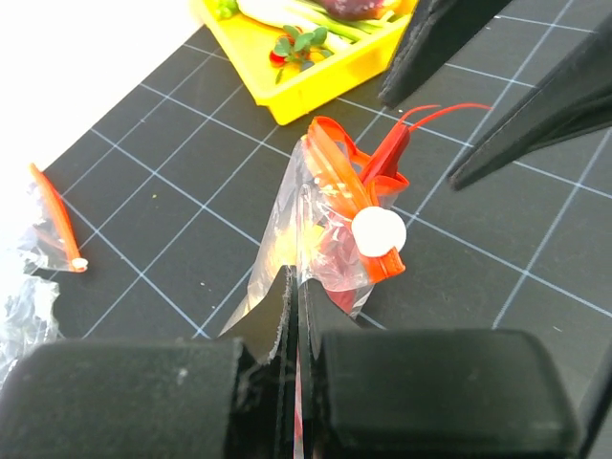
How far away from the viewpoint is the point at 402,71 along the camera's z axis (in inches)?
5.07

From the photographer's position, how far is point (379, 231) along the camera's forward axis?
11.7cm

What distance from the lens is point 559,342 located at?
0.28 meters

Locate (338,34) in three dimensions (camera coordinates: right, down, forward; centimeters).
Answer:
(4.3, -26.7, 50.7)

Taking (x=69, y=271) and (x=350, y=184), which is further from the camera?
(x=69, y=271)

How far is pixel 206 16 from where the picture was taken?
550 millimetres

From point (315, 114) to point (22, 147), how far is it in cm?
44.3

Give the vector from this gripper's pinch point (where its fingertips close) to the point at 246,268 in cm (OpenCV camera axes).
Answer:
(-5.9, 2.0, 23.9)

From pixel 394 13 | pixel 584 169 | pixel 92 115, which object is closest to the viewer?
pixel 584 169

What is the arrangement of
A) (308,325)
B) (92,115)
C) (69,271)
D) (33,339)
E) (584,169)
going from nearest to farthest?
(308,325) < (584,169) < (33,339) < (69,271) < (92,115)

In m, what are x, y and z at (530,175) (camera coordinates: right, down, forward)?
(0.215, -0.054, 0.358)

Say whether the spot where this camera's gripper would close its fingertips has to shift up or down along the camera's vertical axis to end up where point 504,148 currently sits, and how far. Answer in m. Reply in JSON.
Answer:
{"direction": "up", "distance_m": 0.043}

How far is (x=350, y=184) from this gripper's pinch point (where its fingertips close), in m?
0.04

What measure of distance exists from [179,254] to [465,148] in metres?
0.33

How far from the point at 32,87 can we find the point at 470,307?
0.63 m

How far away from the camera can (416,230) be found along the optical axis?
0.36m

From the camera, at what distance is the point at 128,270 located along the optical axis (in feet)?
1.40

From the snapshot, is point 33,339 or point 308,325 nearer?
point 308,325

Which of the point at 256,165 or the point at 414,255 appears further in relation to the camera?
the point at 256,165

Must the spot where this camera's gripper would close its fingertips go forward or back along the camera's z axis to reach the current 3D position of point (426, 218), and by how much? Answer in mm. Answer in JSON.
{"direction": "forward", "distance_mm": 214}

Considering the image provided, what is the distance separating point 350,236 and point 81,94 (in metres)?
0.62

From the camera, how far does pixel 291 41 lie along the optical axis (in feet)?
1.70

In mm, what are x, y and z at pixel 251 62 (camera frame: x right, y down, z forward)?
(-84, -252, 558)

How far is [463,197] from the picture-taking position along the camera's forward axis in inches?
14.36

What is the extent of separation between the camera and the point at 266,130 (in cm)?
48.3

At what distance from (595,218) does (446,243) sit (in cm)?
12.6

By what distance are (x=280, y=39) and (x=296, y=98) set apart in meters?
0.13
